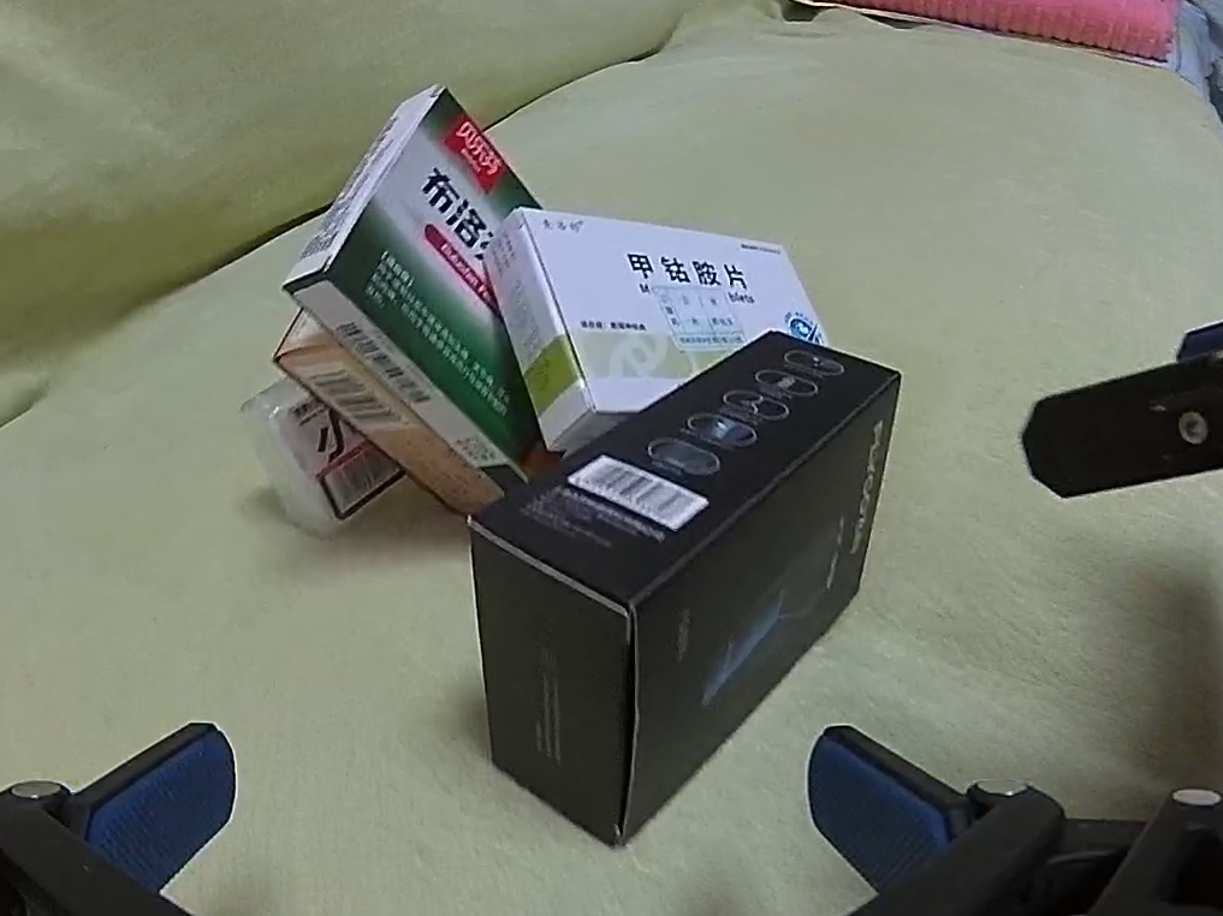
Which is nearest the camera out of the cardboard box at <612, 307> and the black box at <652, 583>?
the black box
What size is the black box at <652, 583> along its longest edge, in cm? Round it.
about 14 cm
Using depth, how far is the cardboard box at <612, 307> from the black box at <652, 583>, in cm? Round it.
about 11 cm
